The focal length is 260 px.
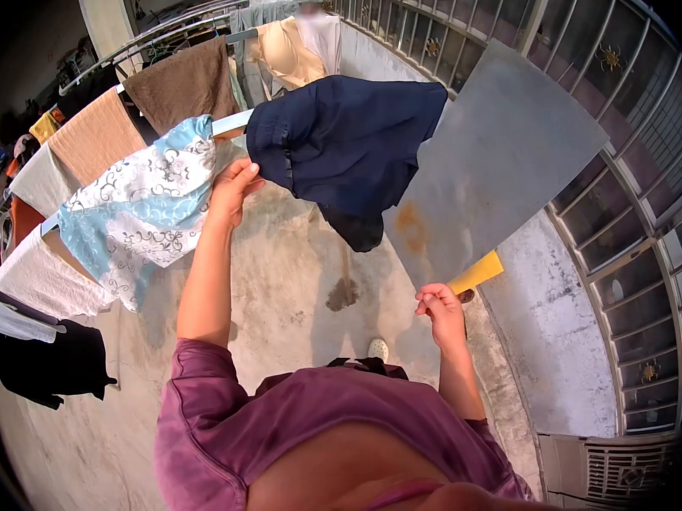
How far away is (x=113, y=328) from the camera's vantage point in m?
1.257

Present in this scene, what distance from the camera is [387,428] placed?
214mm

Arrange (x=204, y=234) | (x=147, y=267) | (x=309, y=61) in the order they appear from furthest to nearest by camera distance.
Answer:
(x=309, y=61) → (x=147, y=267) → (x=204, y=234)

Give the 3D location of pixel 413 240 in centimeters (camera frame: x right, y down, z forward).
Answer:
(40.3, -8.1, 142.4)

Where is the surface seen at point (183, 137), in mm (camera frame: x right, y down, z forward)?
(-216, -164, 286)

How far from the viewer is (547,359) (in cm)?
89.6

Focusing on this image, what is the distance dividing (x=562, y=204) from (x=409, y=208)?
2.701 ft

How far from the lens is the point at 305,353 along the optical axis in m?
1.313

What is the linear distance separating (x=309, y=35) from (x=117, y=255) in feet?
2.339

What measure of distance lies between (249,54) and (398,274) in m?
1.330

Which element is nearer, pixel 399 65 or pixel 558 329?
pixel 558 329

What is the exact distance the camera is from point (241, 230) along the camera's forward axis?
1.569m

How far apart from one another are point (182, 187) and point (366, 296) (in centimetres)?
122.6

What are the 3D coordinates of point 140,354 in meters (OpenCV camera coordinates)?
(-1.270, 0.630, 1.202)

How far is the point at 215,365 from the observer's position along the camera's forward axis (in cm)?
27.9

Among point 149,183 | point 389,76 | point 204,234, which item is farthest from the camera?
point 389,76

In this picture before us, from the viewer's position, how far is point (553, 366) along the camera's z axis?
85.7 centimetres

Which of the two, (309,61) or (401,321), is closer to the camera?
(309,61)

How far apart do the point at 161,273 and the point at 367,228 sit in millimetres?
1568

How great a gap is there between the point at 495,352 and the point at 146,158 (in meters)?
1.666

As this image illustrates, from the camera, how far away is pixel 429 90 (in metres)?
0.374

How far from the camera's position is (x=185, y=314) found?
1.105 ft

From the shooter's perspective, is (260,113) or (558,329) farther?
(558,329)
